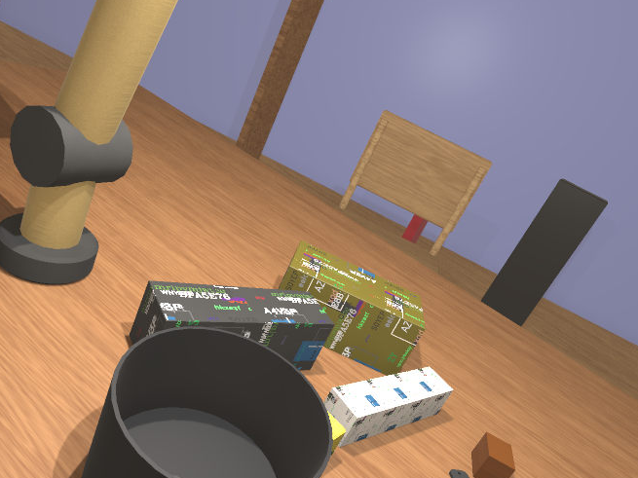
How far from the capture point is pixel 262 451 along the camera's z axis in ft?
1.552

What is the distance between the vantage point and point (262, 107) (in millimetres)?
2499

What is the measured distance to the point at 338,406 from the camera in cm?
53.1

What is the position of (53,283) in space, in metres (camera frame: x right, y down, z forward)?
(-0.290, 0.049, 0.553)

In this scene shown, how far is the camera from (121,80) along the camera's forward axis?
0.484 metres

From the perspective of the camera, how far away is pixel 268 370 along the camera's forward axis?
462 mm

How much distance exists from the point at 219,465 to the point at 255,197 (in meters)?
0.699

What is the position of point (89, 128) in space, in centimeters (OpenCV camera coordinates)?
(-22.7, -10.8, 50.1)

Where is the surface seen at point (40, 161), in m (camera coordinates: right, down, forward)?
(-0.275, -0.077, 0.500)

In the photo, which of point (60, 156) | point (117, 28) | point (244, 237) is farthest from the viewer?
point (244, 237)

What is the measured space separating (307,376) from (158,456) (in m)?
0.224

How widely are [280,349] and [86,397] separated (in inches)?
8.09

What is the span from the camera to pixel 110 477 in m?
0.329

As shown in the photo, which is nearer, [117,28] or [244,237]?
[117,28]

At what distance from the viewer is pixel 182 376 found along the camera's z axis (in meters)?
0.460

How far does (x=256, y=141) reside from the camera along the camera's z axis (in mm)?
2618

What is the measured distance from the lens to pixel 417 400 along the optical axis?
58.6 cm

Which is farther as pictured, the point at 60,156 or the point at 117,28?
the point at 60,156

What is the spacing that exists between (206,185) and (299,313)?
513mm

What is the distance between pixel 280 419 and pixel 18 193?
0.493 m

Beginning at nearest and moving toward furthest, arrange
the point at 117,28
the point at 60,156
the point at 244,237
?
the point at 117,28 → the point at 60,156 → the point at 244,237

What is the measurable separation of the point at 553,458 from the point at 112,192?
748mm
